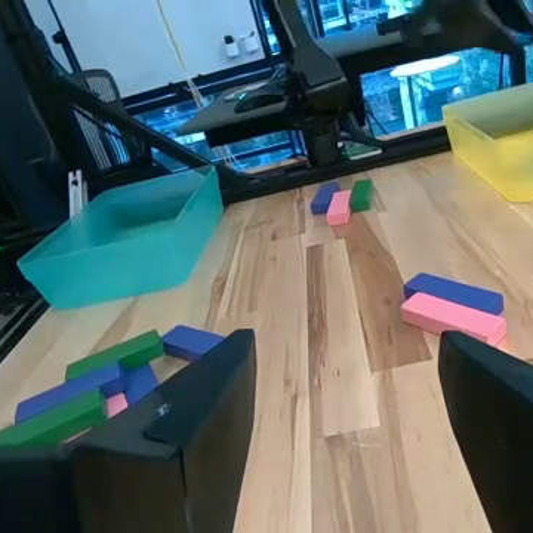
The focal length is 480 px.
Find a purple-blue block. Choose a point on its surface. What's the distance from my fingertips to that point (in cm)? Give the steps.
Where the fingertips would meet: pixel (363, 348), depth ≈ 10.9 cm
Purple-blue block: pixel (105, 378), depth ≈ 35.3 cm
Ahead = object depth - fingertip depth = 35.3 - 10.9 = 24.4 cm
Right of the fingertips ≈ -16.6 cm
Down from the fingertips ≈ 6.4 cm
Straight-line distance = sqrt(ahead^2 + right^2 + down^2) = sqrt(24.4^2 + (-16.6)^2 + 6.4^2) = 30.2 cm
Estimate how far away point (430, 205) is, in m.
0.56
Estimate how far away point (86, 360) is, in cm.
38.4
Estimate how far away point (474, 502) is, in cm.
23.3
